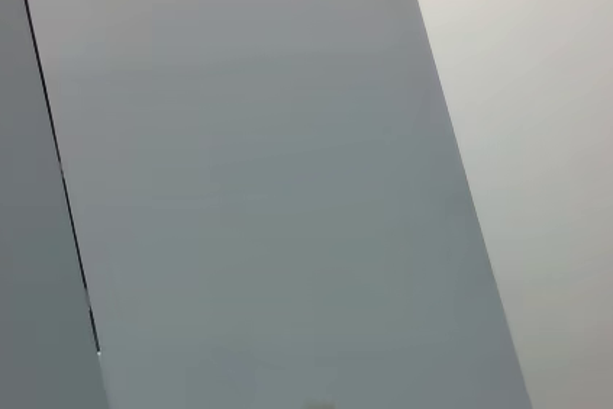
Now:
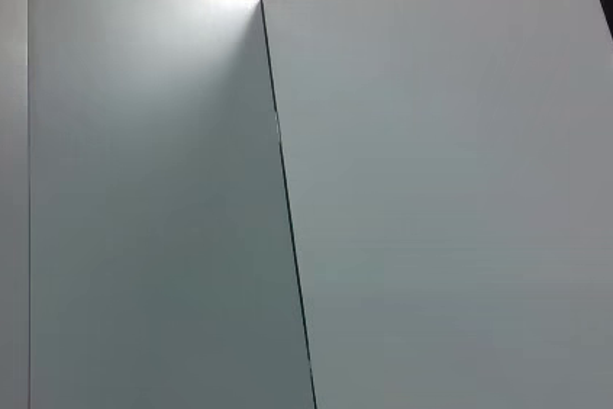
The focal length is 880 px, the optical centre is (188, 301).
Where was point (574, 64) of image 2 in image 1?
out of view
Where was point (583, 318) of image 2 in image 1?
[328, 81]
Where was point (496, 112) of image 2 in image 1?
out of view
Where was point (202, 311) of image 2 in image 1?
out of view
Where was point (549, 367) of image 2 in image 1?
[298, 134]
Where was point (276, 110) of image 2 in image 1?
out of view
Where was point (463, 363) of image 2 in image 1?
[214, 135]
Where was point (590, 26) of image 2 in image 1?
out of view
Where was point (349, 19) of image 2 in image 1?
out of view
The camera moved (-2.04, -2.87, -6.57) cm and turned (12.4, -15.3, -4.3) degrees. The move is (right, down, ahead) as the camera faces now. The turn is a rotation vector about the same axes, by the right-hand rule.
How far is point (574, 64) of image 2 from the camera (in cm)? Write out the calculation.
Same point in image 1: out of view, so can't triangulate
Estimated depth ≈ 94.2 cm
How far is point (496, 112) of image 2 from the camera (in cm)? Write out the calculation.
Same point in image 1: out of view, so can't triangulate
Estimated depth ≈ 96.3 cm
